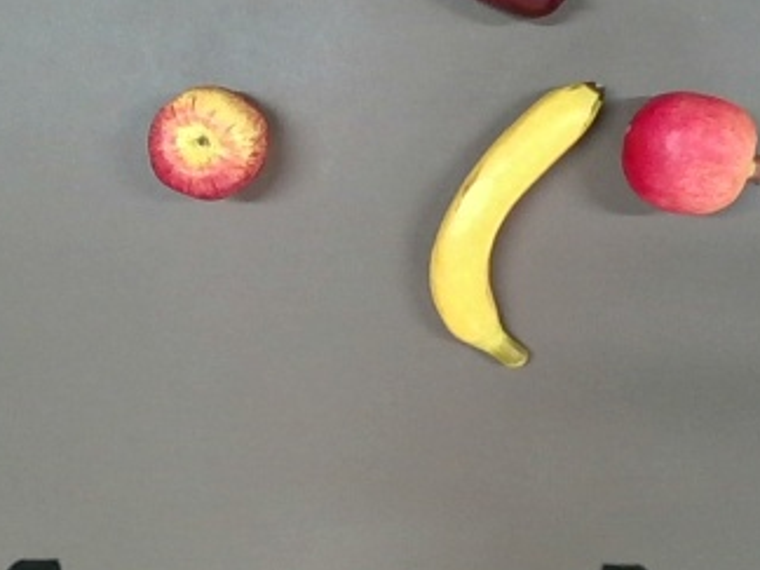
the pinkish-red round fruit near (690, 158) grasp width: 7.6 centimetres
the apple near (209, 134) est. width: 7.3 centimetres
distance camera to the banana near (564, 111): 56.2 centimetres
